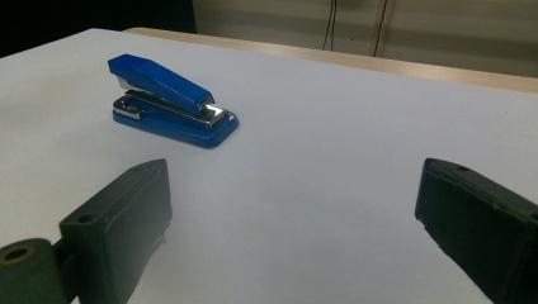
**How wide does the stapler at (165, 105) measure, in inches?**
2 in.

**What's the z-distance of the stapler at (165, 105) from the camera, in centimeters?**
26 cm.

